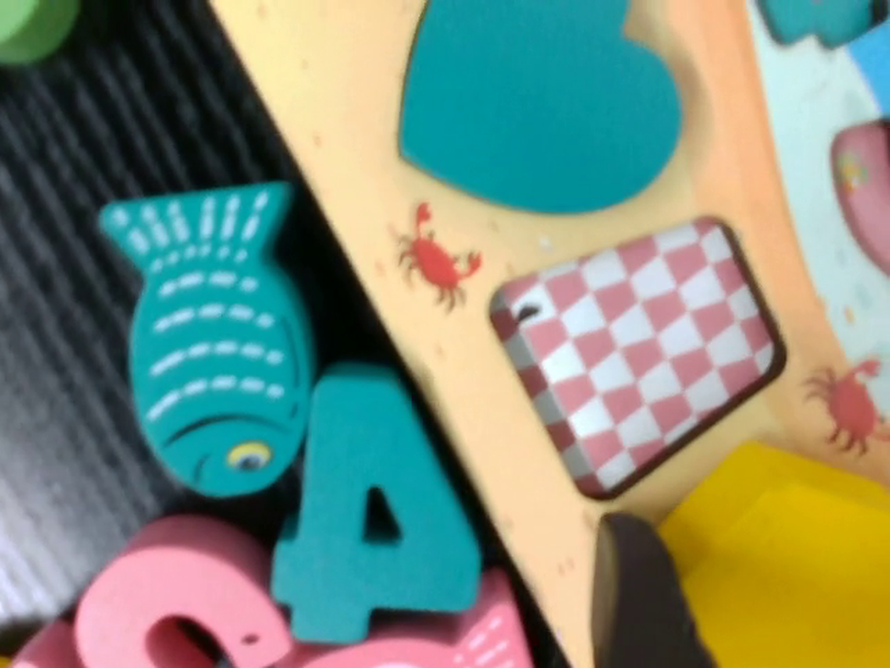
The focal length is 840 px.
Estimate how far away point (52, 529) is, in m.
0.122
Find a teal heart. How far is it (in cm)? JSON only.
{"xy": [537, 91], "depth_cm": 10.5}
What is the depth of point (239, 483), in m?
0.110
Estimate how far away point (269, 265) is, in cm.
10.5
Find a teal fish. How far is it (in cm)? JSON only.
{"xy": [207, 350], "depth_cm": 10.5}
